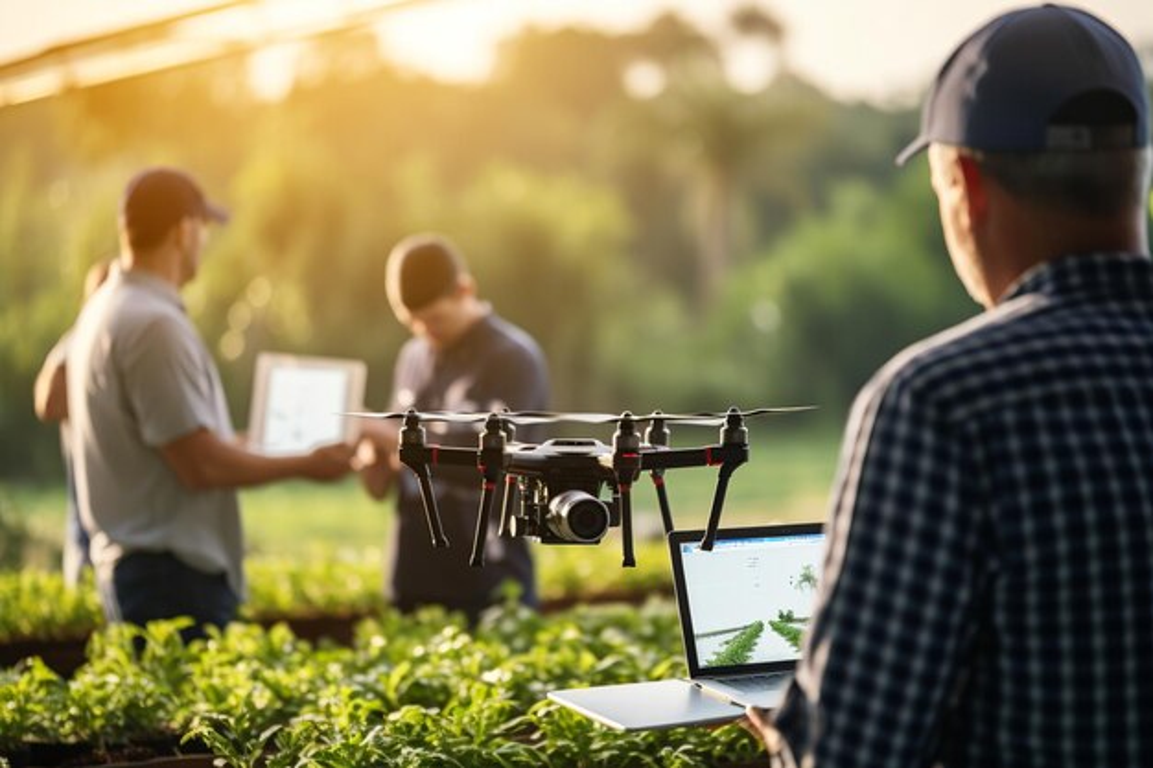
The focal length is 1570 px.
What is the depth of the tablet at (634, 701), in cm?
254.3
